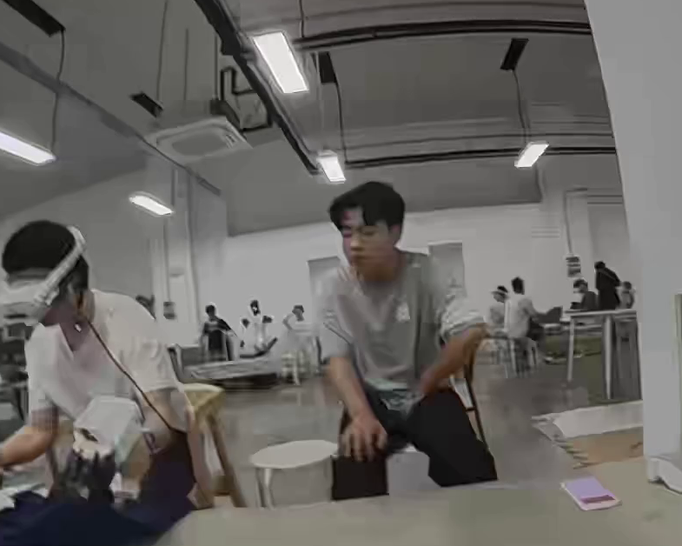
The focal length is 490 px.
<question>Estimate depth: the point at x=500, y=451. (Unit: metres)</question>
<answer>Depth: 2.844 m.</answer>
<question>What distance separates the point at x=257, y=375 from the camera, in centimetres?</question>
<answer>Estimated at 761.0 cm.</answer>
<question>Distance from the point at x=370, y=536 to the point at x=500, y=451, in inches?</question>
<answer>Roughly 92.9 in in a straight line.</answer>
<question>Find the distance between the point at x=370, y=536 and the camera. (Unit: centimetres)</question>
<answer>Somewhere near 78.8 cm.</answer>
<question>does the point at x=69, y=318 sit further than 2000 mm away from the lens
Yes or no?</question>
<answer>No</answer>
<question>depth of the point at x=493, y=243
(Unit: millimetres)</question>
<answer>That's 7824 mm.</answer>
